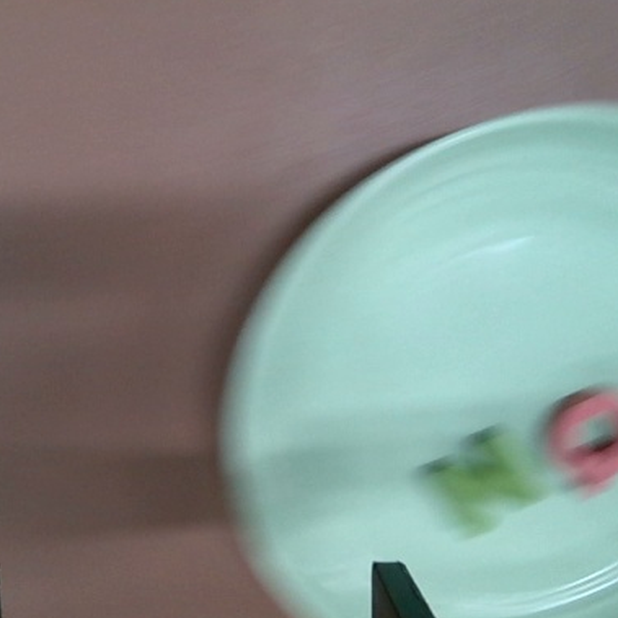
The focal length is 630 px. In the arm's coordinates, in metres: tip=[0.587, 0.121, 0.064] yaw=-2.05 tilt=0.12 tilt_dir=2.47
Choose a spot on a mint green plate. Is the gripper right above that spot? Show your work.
Mint green plate: at (547, 253)
Where the gripper would land: (199, 467)
Error right in the picture ≈ 0.116 m
Error up in the picture ≈ 0.076 m
Picture right, in the arm's axes = (cos(yaw), sin(yaw)) = (cos(-2.05), sin(-2.05)) = (-0.461, -0.887)
Picture up, in the arm's axes = (-sin(yaw), cos(yaw)) = (0.887, -0.461)
Move = error right × picture right + error up × picture up = 0.116 × (-0.461, -0.887) + 0.076 × (0.887, -0.461) = (0.014, -0.138) m
Target = tip + move = (0.587, 0.121) + (0.014, -0.138) = (0.601, -0.017) m
Length of the move = √(0.014² + (-0.138)²) = 0.139 m
Lined up (within 0.02 m)? 0.139 ≥ 0.02, so no
